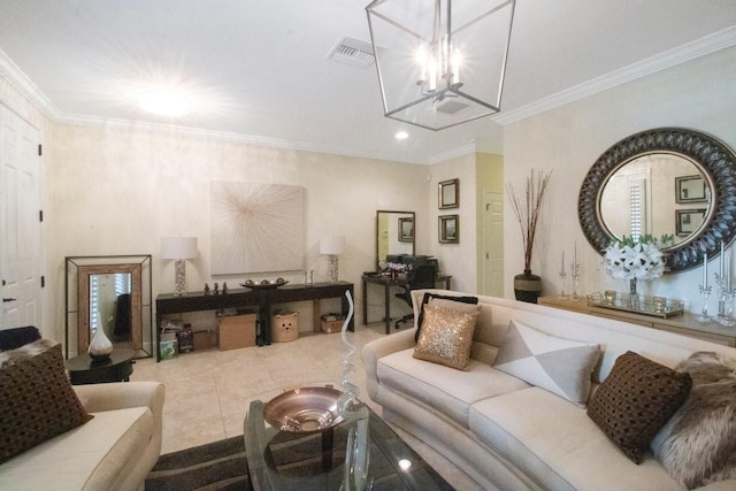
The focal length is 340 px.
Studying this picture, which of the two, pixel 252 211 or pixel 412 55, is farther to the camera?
pixel 252 211

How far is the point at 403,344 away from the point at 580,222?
6.59 ft

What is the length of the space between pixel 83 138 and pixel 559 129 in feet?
16.2

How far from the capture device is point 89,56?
2.43 meters

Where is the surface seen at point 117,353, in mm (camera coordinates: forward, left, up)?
(2529, 1877, -811)

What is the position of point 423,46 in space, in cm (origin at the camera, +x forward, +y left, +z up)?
(159, -26, 94)

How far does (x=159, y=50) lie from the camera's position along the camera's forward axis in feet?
7.74

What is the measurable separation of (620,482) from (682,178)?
2347 mm

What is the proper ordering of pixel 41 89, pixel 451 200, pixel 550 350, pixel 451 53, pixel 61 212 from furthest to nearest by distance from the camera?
pixel 451 200 > pixel 61 212 > pixel 41 89 > pixel 550 350 > pixel 451 53

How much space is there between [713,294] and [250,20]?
3581 mm

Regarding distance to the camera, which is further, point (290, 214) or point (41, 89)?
point (290, 214)

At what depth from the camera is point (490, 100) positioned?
3.27 m

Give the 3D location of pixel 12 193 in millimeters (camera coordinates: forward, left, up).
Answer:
(2678, 2827, 411)

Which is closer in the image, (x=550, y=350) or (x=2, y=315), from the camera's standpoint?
(x=550, y=350)

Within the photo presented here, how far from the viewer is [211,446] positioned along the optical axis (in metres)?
2.11

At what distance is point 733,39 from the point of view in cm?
223

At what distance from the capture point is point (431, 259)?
5.22 m

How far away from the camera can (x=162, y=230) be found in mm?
3955

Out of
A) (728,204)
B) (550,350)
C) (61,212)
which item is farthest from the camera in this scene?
(61,212)

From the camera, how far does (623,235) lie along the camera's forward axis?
9.22ft

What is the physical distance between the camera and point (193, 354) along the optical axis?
12.7 feet

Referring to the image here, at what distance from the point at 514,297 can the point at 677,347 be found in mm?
2128

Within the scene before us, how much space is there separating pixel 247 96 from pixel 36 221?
7.42 feet
